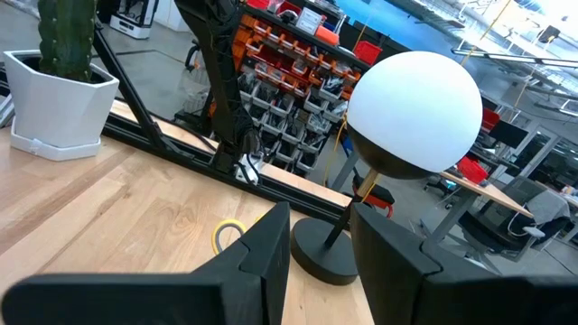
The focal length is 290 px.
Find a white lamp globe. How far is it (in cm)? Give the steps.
Position in the image: (414, 113)
Endpoints: (348, 115), (481, 115)
Size in pixels = 481 - 348 = 133 px
Actual size ≈ 18.4 cm
Depth = focal length · actual size / size in pixels = 290 · 18.4 / 133 = 40.1 cm
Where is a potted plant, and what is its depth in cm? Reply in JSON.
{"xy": [63, 89], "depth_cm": 42.5}
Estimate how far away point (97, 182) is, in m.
0.473
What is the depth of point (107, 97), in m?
0.489
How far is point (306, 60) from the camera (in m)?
2.108
